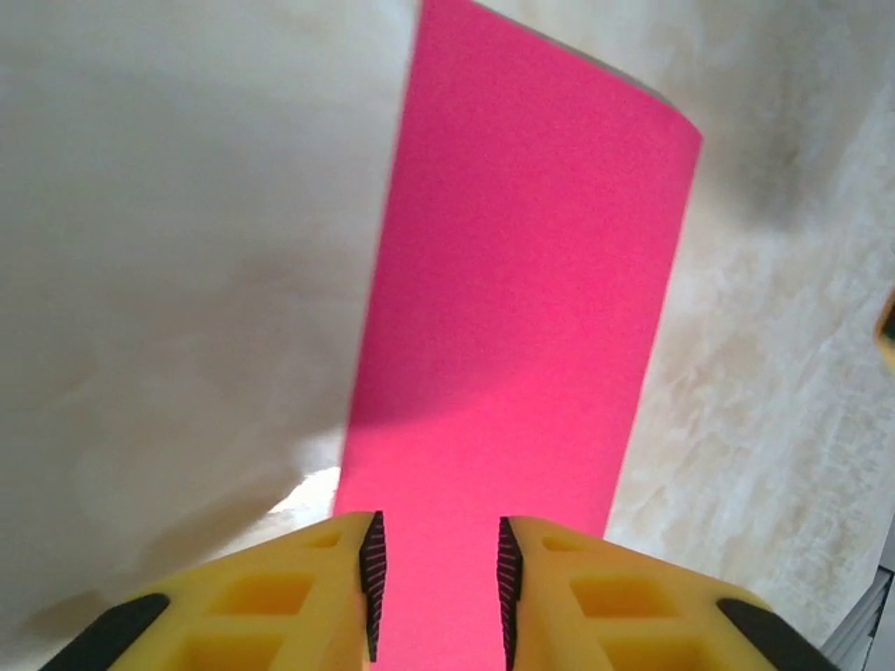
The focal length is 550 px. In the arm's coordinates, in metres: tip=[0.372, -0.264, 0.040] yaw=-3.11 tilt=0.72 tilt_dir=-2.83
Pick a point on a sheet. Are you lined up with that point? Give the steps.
Sheet: at (519, 350)
Spot straight below the gripper: (369, 486)
Offset right in the picture ≈ 0.041 m
Offset up in the picture ≈ 0.022 m
Picture right, in the arm's axes = (cos(yaw), sin(yaw)) = (cos(-3.11), sin(-3.11)) = (-1.000, -0.032)
Picture up, in the arm's axes = (-sin(yaw), cos(yaw)) = (0.032, -1.000)
Move = offset right × picture right + offset up × picture up = 0.041 × (-1.000, -0.032) + 0.022 × (0.032, -1.000) = (-0.040, -0.023) m
New position = tip + move = (0.372, -0.264) + (-0.040, -0.023) = (0.332, -0.287) m
Distance to move = √((-0.040)² + (-0.023)²) = 0.046 m
Lined up (within 0.02 m)? 0.046 ≥ 0.02, so no
